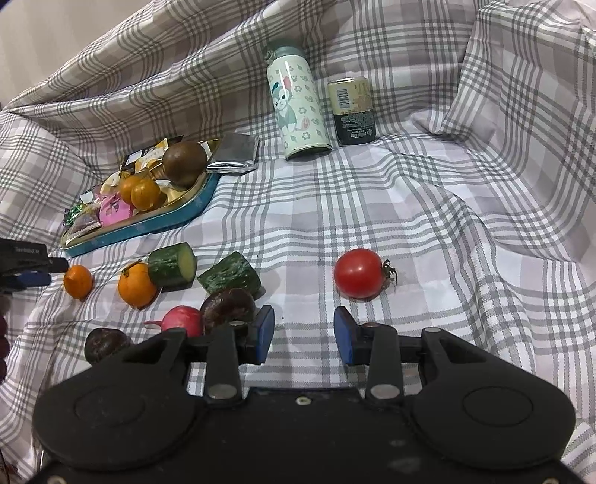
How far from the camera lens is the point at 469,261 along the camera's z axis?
16.2 cm

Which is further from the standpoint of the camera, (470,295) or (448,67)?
(448,67)

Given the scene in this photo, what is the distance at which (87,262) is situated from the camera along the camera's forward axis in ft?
0.994

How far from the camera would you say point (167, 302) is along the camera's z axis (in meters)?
0.225

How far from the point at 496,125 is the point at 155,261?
0.391m

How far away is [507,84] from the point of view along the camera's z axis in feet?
0.649

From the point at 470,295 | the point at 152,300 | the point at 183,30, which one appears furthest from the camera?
the point at 183,30

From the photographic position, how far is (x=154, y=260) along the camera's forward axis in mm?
222

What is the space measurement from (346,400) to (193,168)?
0.336 meters

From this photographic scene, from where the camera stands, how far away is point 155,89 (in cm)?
33.9

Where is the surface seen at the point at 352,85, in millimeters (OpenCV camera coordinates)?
(60, -202, 312)

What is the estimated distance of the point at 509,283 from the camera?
0.138m

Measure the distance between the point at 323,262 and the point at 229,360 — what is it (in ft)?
0.507

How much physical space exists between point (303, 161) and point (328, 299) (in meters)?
0.213

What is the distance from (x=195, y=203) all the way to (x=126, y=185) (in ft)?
0.336

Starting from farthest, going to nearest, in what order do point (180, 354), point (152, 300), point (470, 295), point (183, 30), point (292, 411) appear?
point (183, 30), point (152, 300), point (470, 295), point (180, 354), point (292, 411)

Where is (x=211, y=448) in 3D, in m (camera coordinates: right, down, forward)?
(-0.017, 0.038, 0.039)

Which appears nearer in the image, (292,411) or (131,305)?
(292,411)

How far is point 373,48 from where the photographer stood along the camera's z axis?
30.5cm

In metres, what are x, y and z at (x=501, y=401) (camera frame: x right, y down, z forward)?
(0.044, 0.036, 0.043)

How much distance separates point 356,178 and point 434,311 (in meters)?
0.173

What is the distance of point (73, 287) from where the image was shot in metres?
0.242

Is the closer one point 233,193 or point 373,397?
point 373,397
